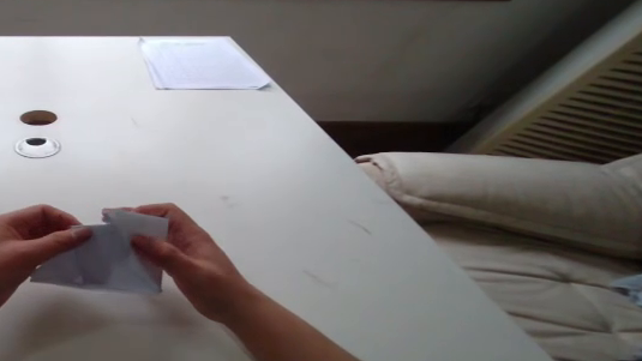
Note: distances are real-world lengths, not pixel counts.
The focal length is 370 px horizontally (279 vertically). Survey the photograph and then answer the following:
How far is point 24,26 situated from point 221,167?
51.41 inches

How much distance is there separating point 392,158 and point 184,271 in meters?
1.026

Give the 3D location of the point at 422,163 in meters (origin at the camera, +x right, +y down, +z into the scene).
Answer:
(0.215, -0.044, 1.241)

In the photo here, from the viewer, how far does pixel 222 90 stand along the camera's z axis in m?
0.767

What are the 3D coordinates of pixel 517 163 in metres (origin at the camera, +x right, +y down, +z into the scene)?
(0.403, -0.034, 1.323)

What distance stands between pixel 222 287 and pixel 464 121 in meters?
2.455

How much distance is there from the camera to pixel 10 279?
20.8cm

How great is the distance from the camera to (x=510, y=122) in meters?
2.130

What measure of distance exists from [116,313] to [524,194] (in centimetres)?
116.4

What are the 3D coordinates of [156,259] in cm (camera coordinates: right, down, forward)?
(-9.4, 6.8, 24.4)

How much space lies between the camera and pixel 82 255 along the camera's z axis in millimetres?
267

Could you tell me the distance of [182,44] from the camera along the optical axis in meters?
0.902

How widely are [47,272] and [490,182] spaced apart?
116.7 cm

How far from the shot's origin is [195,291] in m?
0.261

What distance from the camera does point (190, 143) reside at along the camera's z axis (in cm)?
58.0

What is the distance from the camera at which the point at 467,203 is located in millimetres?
1222

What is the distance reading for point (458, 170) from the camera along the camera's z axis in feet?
4.122
